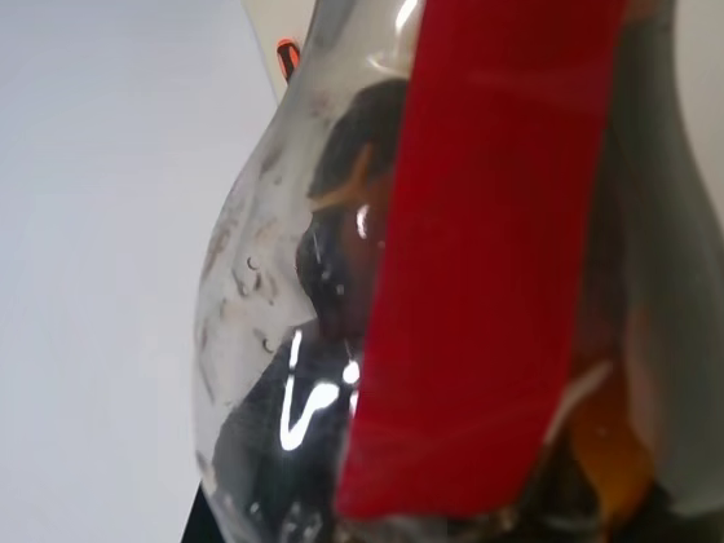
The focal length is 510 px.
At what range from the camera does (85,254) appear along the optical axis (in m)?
0.57

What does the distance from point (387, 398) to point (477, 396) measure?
0.02 m

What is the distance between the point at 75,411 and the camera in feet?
1.66

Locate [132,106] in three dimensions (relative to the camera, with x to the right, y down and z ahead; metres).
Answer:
(-0.299, -0.215, 0.665)

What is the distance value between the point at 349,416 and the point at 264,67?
739 mm

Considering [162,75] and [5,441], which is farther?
[162,75]

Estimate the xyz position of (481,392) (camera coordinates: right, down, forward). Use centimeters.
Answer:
(2.0, 2.1, 8.7)

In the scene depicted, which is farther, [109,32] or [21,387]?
[109,32]

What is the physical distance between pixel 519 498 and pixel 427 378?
25 mm

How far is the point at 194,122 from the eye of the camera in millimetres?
686

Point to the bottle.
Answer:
[495,263]

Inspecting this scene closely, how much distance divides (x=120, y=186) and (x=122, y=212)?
0.117 feet

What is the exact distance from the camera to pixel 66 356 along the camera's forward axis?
1.721ft

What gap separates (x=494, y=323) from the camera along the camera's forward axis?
0.377ft

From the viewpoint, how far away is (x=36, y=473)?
1.540ft

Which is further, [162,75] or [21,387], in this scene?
[162,75]

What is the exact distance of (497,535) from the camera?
0.06 m

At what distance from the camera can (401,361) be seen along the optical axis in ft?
0.27
